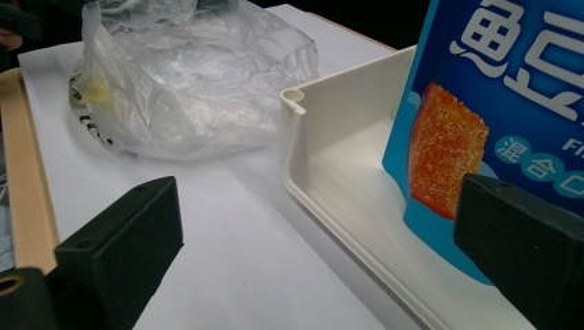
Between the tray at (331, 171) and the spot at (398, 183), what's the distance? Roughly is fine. Around 63 millimetres, point to point.
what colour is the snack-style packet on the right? the packet is mostly blue.
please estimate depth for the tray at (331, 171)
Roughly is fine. The tray at (331, 171) sits about 287 millimetres away.
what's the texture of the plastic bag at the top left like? it's crumpled and wrinkled all over.
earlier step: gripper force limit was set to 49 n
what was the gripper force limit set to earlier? 49 n
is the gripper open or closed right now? it's open, with a wide gap between the two jaws.
